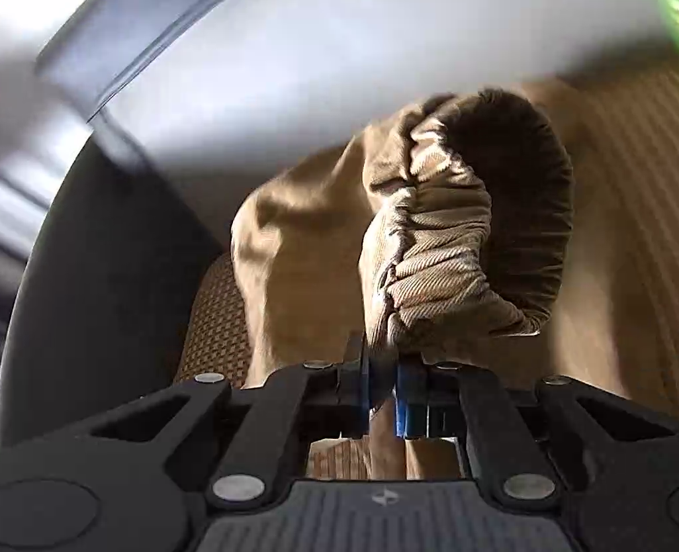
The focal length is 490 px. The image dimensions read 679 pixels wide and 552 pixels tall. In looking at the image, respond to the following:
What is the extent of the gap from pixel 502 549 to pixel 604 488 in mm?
18

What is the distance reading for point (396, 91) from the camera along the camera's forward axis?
573 mm

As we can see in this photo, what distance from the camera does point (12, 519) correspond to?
0.05 meters

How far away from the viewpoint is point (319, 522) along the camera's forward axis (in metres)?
0.06

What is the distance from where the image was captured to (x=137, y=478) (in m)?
0.06

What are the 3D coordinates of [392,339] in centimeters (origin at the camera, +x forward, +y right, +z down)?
(11.6, 1.2, 1.5)

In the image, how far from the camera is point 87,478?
0.194ft

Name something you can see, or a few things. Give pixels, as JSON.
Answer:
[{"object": "dark armrest", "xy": [94, 293]}]

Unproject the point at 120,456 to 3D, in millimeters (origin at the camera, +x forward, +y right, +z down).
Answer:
(65, -32, 27)

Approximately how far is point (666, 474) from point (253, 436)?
0.201 ft

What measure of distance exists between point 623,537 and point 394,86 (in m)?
0.58

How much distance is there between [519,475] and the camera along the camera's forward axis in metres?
0.06

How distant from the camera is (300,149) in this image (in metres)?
0.68

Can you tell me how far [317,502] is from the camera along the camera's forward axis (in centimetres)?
5.9
